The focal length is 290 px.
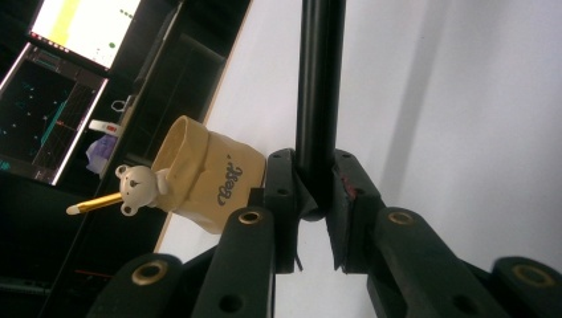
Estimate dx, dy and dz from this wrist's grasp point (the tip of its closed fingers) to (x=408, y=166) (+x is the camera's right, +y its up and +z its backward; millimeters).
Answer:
(54, 4, -29)

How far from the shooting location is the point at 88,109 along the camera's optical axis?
4.682ft

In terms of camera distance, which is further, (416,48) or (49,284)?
(49,284)

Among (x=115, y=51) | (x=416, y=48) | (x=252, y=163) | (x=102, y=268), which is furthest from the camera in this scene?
(x=102, y=268)

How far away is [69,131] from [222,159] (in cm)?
153.0

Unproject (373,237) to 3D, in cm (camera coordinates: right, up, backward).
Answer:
(2.4, -2.0, -7.4)

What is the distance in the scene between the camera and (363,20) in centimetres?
21.8

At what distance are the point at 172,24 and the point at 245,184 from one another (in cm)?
116.2

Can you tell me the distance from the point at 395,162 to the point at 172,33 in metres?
1.227

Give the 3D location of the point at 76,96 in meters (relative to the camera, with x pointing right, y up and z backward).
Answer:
(-1.010, 0.314, -1.402)

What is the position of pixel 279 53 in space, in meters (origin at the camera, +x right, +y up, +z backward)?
(-0.003, 0.120, -0.323)

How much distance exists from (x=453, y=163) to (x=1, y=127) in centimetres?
174.5

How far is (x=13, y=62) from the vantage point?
1287mm

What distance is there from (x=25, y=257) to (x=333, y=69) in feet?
6.514

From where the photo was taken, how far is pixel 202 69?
1.747m

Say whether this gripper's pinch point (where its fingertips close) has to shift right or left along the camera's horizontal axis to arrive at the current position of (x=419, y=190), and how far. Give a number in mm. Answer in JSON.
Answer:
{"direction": "right", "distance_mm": 55}

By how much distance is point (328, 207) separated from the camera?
3.80 inches

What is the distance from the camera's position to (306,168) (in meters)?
0.096

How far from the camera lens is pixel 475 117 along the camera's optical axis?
0.125 m

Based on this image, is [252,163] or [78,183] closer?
[252,163]

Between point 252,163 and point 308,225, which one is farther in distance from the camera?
point 252,163

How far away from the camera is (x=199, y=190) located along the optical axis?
8.43 inches

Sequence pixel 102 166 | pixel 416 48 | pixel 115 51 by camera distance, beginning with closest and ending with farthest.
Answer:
pixel 416 48 < pixel 102 166 < pixel 115 51

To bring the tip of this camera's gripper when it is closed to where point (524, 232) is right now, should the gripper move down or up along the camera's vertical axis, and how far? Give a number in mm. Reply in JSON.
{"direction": "down", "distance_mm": 18}

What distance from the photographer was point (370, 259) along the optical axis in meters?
0.076

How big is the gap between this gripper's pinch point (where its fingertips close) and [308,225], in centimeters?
8.0

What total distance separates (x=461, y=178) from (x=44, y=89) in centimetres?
173.6
